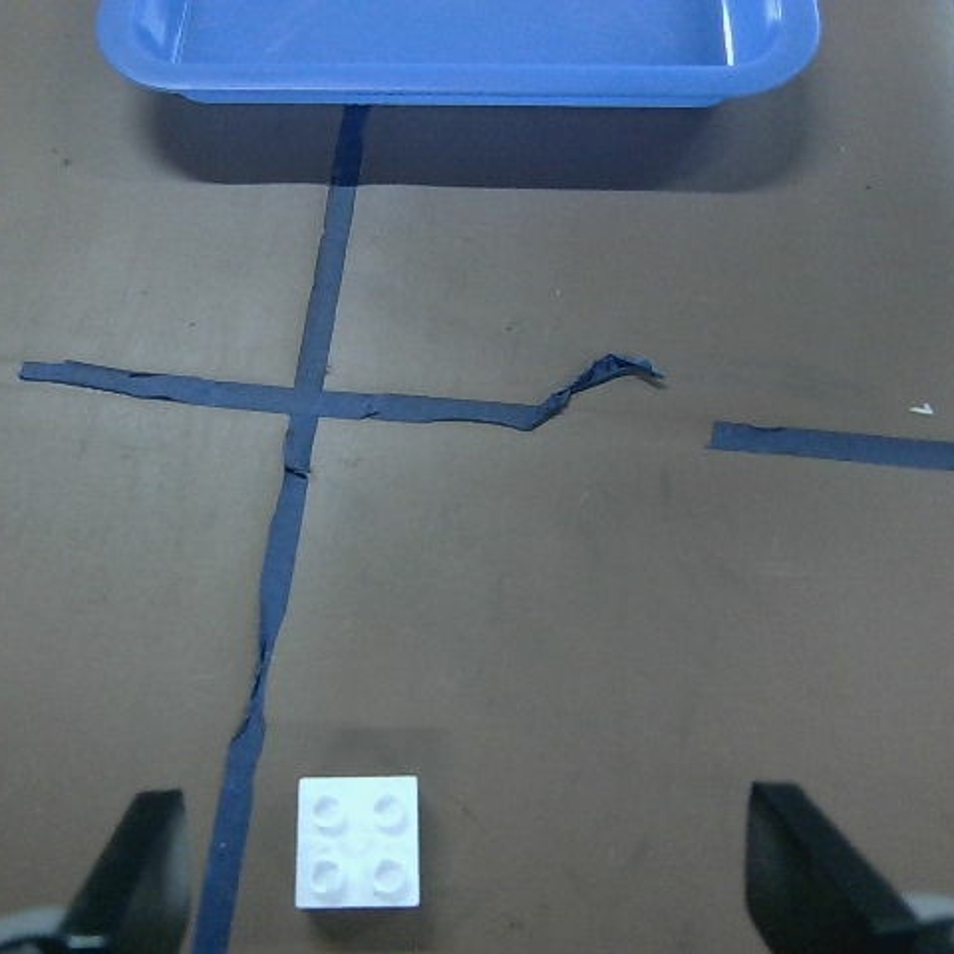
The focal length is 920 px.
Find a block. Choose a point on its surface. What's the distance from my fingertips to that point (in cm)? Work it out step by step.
Where the fingertips would meet: at (463, 816), depth ≈ 16.0 cm
Block: at (356, 823), depth ≈ 24.3 cm
Ahead = object depth − fingertip depth = 24.3 − 16.0 = 8.3 cm
Right of the fingertips ≈ -2.3 cm
Down from the fingertips ≈ 3.3 cm
Distance = √(ahead² + right² + down²) = √(8.3² + (-2.3)² + 3.3²) = 9.2 cm
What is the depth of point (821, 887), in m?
0.120
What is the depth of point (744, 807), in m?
0.257
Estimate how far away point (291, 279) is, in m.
0.331
